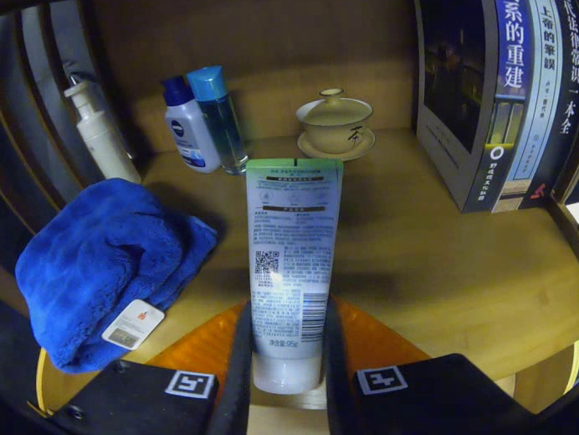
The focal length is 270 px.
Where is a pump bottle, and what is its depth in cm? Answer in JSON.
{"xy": [99, 132], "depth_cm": 27.8}
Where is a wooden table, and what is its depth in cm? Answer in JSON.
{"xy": [457, 266], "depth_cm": 17.8}
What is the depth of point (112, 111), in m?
0.335
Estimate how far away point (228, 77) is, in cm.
33.4
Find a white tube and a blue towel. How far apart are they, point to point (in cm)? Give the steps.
White tube: pixel (291, 259), depth ≈ 11.2 cm
Blue towel: pixel (101, 271), depth ≈ 13.9 cm
Difference across the image ≈ 12.4 cm
Depth difference = 13.9 - 11.2 = 2.7 cm
Distance = √(difference across the image² + depth difference²) = √(12.4² + 2.7²) = 12.7 cm
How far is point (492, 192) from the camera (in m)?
0.195
